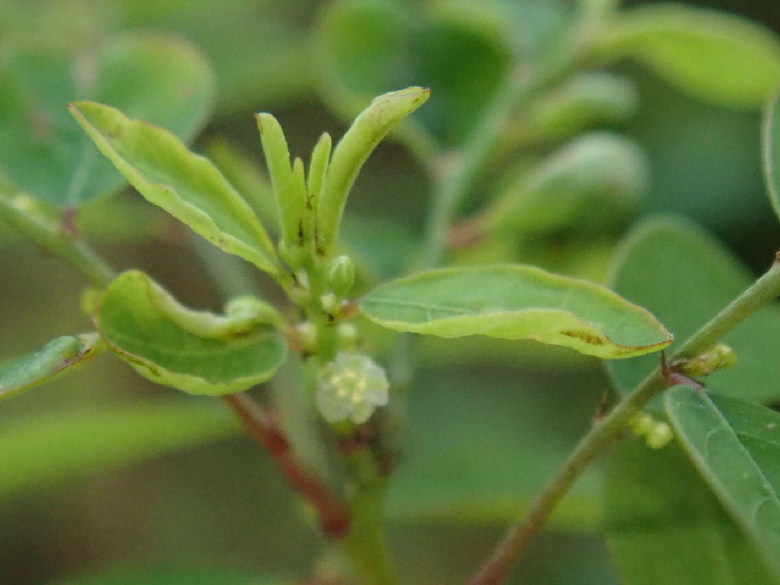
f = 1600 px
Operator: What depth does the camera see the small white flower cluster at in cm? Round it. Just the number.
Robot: 7
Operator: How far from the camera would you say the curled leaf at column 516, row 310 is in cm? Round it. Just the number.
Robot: 6
